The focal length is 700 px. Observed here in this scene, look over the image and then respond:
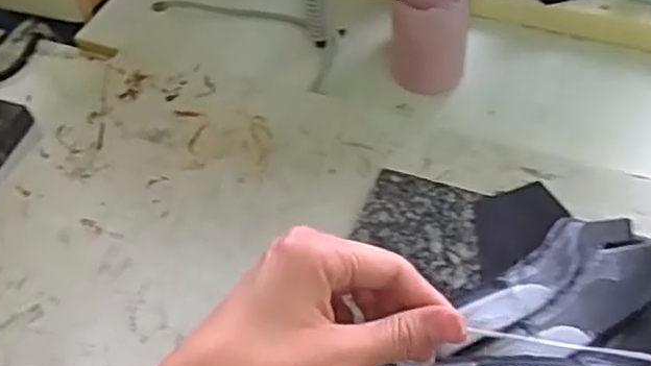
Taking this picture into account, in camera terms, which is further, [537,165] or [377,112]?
[377,112]

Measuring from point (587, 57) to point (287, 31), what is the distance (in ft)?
1.099

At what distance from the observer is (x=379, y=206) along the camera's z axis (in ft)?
1.962

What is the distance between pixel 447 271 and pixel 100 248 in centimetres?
30.1

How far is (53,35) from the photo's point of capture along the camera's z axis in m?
0.870

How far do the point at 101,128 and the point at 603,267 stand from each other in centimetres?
48.8

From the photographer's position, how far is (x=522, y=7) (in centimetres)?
75.6

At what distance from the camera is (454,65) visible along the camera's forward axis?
715 millimetres

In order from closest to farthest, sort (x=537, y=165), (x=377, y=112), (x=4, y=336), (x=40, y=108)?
1. (x=4, y=336)
2. (x=537, y=165)
3. (x=377, y=112)
4. (x=40, y=108)

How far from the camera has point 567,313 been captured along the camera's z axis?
1.557ft

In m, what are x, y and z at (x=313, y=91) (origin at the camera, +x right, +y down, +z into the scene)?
(-0.012, -0.096, 0.731)

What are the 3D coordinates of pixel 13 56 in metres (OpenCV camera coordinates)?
(-0.375, -0.151, 0.851)

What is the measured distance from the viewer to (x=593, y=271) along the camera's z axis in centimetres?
49.9

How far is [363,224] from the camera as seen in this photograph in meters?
0.588

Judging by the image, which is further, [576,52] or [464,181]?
[576,52]

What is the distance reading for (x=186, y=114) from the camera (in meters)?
0.713

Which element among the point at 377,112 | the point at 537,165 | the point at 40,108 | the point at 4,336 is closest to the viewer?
the point at 4,336

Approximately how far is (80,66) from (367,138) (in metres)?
0.380

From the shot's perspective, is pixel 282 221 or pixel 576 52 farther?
pixel 576 52

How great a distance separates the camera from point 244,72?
74.9 cm

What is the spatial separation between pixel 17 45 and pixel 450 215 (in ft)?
1.912

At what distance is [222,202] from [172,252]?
0.215 ft

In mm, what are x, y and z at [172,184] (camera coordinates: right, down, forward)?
(-143, 1, 658)
